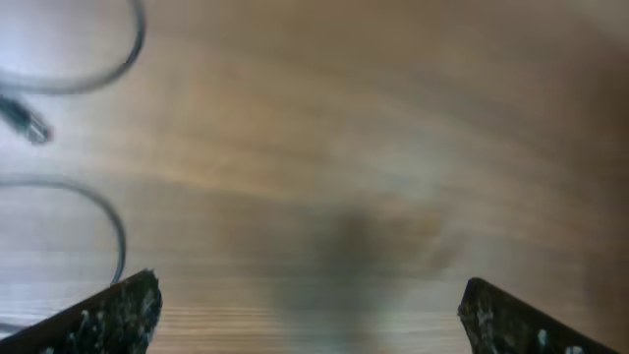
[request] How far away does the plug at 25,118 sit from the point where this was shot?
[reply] 9.5 inches
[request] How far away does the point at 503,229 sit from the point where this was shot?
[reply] 19.7 inches
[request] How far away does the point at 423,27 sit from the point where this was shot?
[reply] 15.1 inches
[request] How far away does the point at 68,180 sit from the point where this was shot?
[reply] 10.2 inches
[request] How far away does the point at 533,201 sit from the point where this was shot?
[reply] 20.7 inches
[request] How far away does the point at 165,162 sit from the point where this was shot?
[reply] 11.3 inches
